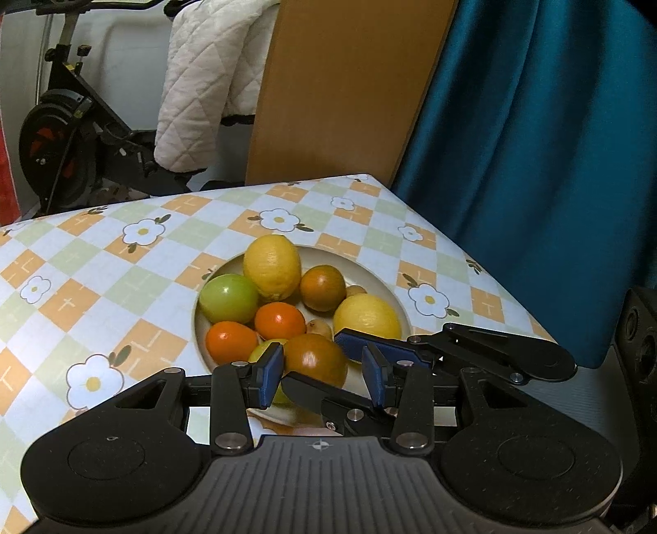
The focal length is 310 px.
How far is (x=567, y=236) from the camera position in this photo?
368 mm

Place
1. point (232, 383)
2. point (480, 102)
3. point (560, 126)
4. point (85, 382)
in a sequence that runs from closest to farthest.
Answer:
point (232, 383) → point (85, 382) → point (560, 126) → point (480, 102)

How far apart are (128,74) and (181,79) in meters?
0.64

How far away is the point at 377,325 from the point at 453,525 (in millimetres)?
207

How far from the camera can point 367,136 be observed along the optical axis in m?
0.56

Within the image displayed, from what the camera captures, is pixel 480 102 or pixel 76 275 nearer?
pixel 76 275

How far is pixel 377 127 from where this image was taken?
552 millimetres

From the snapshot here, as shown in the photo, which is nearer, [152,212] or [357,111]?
[152,212]

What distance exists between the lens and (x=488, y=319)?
13.96 inches

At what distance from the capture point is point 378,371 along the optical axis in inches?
4.40

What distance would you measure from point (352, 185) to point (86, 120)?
3.110ft

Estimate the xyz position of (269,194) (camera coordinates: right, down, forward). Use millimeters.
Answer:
(-81, -128, 453)

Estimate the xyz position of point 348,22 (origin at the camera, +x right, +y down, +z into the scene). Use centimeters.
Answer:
(4.6, -45.2, 40.2)

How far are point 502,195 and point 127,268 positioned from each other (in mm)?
578

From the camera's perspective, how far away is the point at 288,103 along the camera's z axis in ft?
1.69

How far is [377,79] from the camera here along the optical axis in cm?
48.2

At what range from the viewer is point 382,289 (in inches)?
12.31

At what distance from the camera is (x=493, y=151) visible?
1.513 feet

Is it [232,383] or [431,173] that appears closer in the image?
[232,383]

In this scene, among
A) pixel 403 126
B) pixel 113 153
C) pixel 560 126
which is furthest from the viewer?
pixel 113 153

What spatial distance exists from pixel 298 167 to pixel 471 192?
0.35m

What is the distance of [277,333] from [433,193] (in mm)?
504

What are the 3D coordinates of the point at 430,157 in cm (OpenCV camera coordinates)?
(22.0, -24.6, 56.3)
